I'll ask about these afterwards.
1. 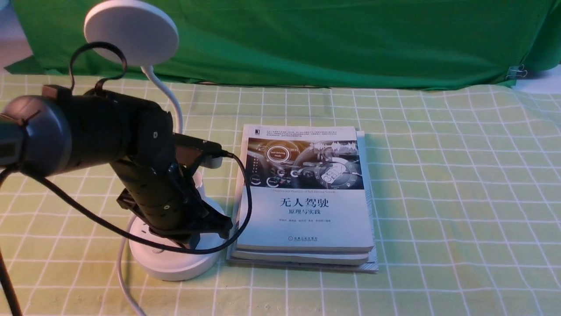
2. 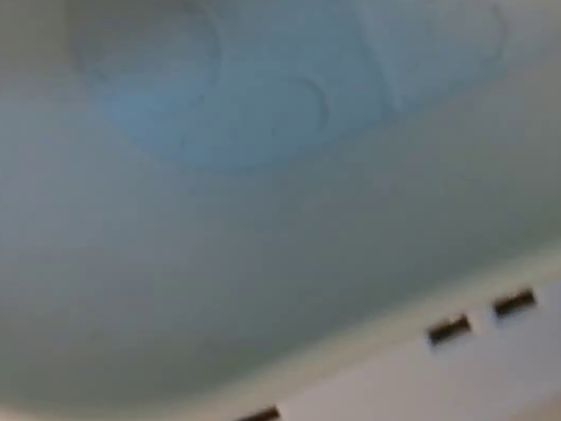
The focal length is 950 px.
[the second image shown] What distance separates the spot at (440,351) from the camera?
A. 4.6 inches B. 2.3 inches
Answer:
A
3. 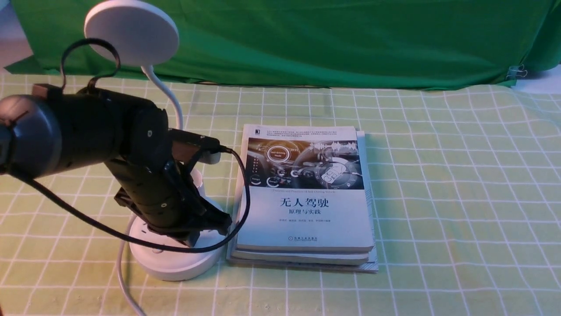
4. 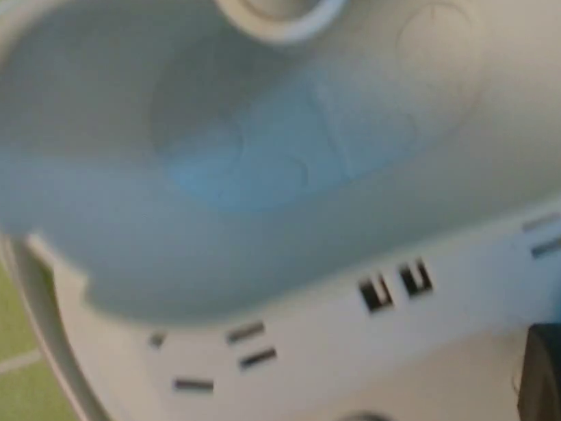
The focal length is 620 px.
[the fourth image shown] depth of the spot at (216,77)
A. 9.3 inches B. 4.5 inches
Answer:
B
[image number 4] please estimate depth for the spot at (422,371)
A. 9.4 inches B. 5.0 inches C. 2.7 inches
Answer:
B
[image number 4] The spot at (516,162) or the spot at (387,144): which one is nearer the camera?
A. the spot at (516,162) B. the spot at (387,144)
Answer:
A
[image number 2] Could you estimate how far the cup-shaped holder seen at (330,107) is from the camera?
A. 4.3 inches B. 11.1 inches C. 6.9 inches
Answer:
A
